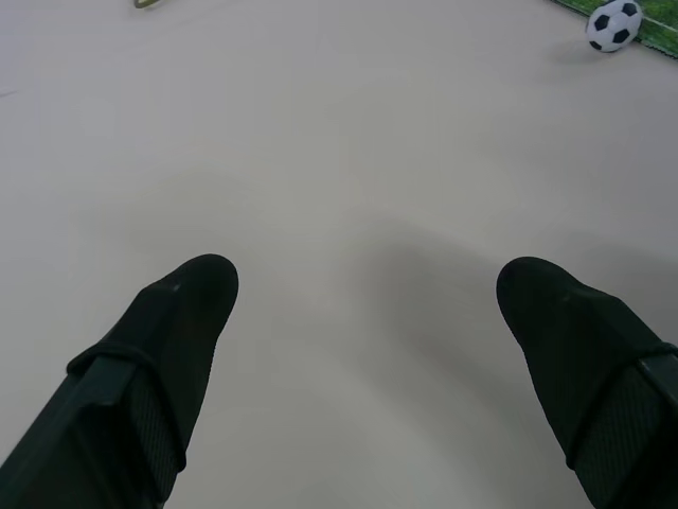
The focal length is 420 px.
Find a ball. Give the pixel, then the depth in centimeters. -> (613, 25), 18.8 centimeters
distance camera point (607, 416) -> approx. 6.6 centimeters
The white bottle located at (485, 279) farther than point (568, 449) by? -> I can't find the white bottle in this picture.
Checking: how far is point (138, 351) from my camera right now? -> approx. 6.1 centimeters
